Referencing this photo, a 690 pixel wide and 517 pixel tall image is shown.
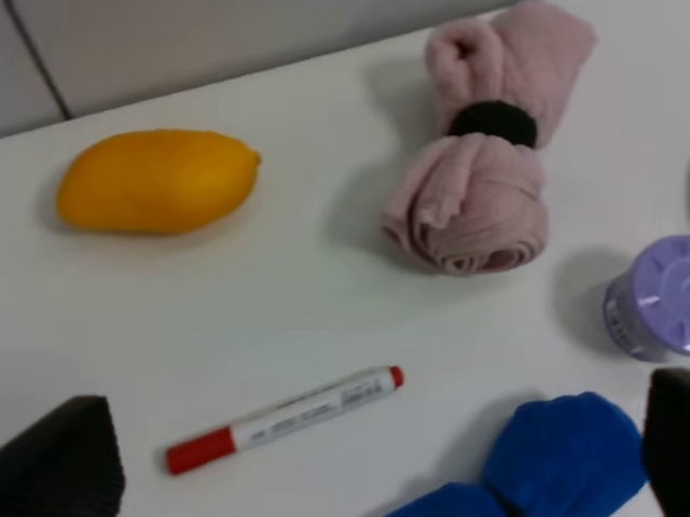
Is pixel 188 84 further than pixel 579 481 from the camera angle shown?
Yes

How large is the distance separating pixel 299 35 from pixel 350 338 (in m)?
0.219

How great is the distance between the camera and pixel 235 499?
336 mm

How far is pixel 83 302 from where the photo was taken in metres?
0.367

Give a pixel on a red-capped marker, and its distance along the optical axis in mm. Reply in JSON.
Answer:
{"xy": [286, 418], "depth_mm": 347}

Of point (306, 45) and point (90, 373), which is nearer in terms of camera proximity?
point (90, 373)

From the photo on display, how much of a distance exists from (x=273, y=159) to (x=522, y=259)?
16.8 cm

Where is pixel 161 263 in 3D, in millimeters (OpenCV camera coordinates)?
(-110, 0, 382)

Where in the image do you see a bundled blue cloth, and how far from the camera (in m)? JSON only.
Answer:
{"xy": [561, 458], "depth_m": 0.334}

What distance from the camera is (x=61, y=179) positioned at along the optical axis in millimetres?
370

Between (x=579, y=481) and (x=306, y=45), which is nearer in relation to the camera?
(x=579, y=481)

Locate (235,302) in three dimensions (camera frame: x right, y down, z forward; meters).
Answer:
(-0.067, 0.023, 0.379)

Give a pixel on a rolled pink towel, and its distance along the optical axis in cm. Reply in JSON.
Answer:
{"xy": [485, 183], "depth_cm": 35.2}

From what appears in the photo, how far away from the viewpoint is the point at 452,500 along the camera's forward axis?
0.334m

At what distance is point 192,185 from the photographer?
355 millimetres

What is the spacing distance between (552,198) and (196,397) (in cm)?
26.1

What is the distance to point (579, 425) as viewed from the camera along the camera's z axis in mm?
343

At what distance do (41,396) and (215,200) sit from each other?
13.6 cm

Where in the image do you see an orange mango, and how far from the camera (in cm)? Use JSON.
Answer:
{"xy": [156, 179], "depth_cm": 35.6}

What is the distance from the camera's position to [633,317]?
36.8 centimetres

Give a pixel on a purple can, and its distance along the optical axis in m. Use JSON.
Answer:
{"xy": [652, 296], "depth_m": 0.361}

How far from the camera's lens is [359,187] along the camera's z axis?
0.421m
